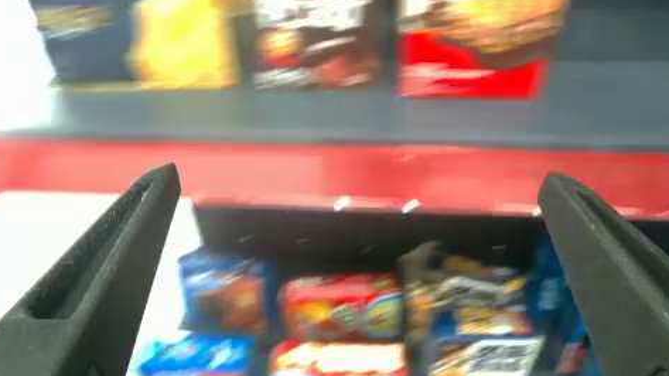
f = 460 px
### Is the point at <635, 260> nearer to the point the photo was taken from than the point at <644, 33>?
Yes

### What's the camera's distance to the point at <487, 369>?
About 51.8 centimeters

### Compute the depth of the point at <365, 98> in camera coordinates.
About 35.7 centimeters

### What's the range from the camera to the point at <386, 4>?
About 32.8 centimeters

### How far do you reckon the point at <635, 260> is from the point at <487, 369>?
About 47.8 centimeters

### Estimate the camera's range to the point at <398, 17>.
About 33.2 centimeters

### Quick one: depth of the point at <440, 321>?
About 50.9 centimeters

### Distance of the point at <398, 17> relative to the point at <644, 33>?
About 28.7 centimeters

